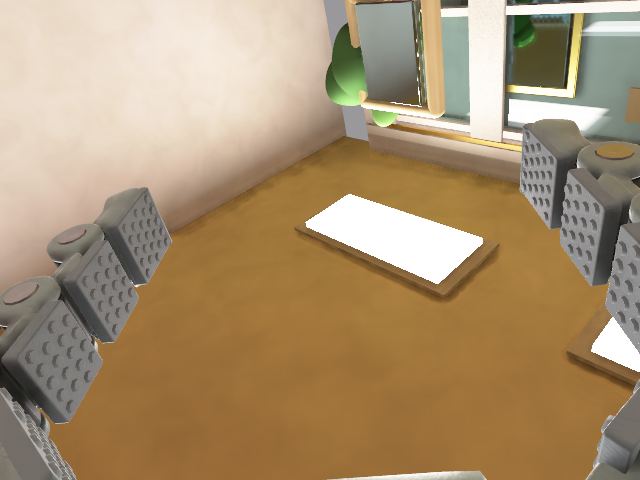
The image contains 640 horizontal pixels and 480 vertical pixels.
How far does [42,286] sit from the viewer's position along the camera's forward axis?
0.363 feet

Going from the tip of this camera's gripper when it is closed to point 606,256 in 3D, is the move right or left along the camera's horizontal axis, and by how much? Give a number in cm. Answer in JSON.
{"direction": "right", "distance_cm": 5.9}

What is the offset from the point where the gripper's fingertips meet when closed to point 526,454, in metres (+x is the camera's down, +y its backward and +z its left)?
(1.034, -2.057, -0.976)

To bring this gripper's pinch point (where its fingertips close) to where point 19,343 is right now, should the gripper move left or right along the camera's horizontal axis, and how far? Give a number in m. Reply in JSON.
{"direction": "left", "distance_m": 0.065}

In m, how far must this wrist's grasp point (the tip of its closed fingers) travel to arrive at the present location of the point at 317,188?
4.733

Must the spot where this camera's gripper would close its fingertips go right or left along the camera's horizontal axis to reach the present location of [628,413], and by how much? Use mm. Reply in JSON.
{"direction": "right", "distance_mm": 36}

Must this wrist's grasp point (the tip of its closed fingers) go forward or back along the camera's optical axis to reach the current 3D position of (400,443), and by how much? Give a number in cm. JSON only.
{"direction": "forward", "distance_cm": 222.5}

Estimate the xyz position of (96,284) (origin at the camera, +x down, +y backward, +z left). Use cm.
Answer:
(1.1, -11.9, 5.7)

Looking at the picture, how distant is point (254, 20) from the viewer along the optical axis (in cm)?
458.5

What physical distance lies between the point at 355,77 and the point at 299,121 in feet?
7.050

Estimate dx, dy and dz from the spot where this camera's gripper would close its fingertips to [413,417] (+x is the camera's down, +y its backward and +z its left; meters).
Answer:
(0.963, -2.331, -0.495)

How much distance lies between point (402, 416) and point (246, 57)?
3701 millimetres

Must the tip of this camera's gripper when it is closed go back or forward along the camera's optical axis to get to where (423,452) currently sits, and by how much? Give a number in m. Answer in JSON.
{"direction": "forward", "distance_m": 2.163}

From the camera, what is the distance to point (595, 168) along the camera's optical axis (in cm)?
10.7

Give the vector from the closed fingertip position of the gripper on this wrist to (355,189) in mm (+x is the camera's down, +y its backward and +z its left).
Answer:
(-491, -4525, -353)

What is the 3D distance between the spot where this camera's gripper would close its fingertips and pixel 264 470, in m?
2.569

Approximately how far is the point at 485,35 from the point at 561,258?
1.778 m

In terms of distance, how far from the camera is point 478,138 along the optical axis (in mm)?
4090

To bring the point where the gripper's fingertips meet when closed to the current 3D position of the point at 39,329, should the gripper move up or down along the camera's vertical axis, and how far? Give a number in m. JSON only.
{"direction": "down", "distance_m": 0.036}

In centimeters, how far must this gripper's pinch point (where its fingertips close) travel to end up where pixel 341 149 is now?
551.6
